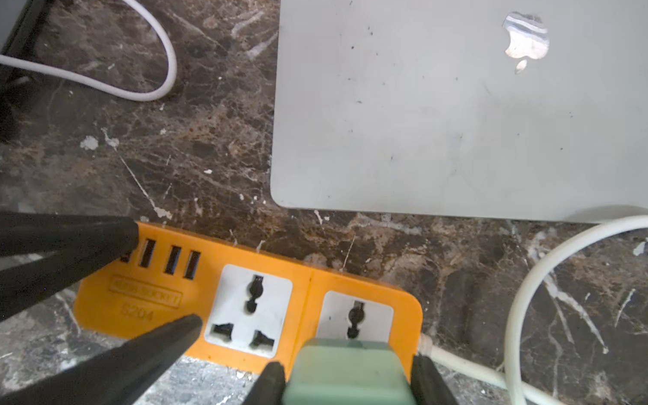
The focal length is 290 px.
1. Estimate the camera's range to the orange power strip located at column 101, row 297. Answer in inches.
Close to 5.5 inches.
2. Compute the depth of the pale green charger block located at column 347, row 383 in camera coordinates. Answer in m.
The pale green charger block located at column 347, row 383 sits about 0.085 metres away.
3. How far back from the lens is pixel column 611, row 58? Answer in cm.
Close to 17.2 centimetres.
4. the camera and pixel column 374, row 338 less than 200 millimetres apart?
Yes.
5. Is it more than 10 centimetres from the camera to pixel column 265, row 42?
Yes.
